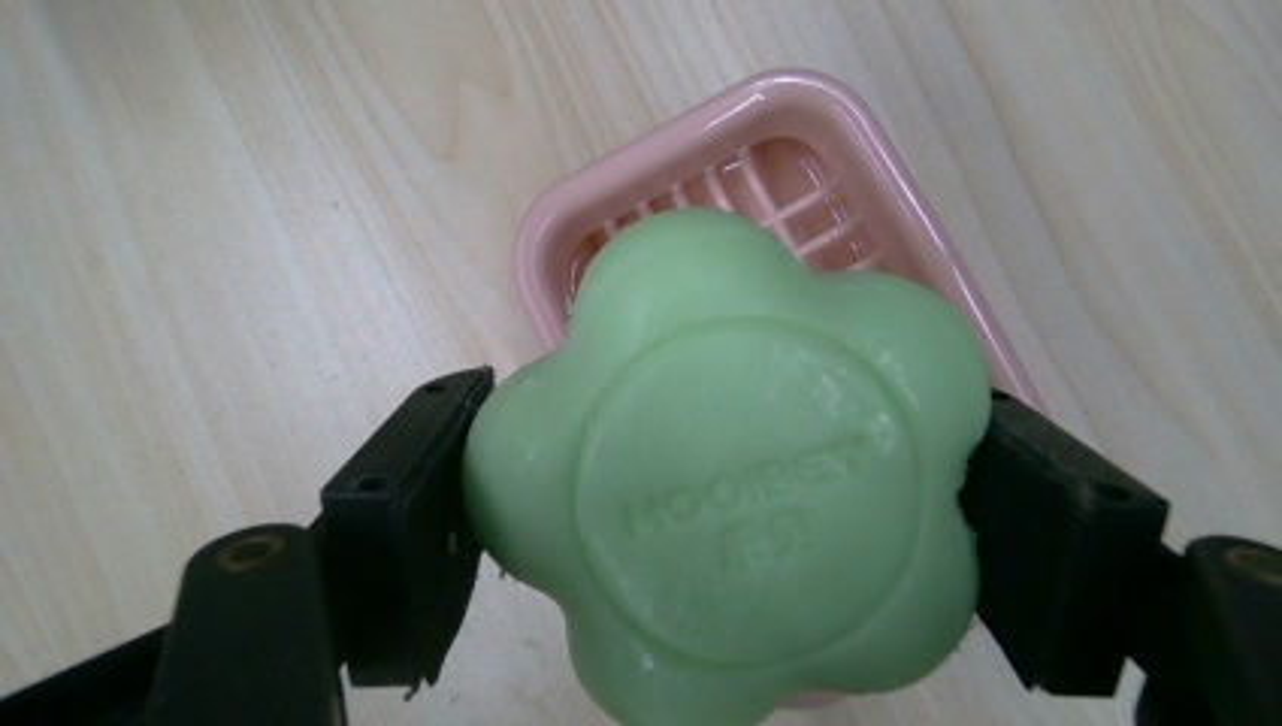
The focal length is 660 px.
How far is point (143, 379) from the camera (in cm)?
17.6
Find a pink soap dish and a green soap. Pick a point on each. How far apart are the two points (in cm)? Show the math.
Pink soap dish: at (775, 155), depth ≈ 14.6 cm
Green soap: at (715, 461), depth ≈ 6.2 cm
Offset across the image ≈ 6.0 cm
Depth offset = 14.6 - 6.2 = 8.4 cm
Distance = sqrt(offset across the image^2 + depth offset^2) = sqrt(6.0^2 + 8.4^2) = 10.3 cm
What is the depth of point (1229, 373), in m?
0.16
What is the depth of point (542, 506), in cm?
6.4
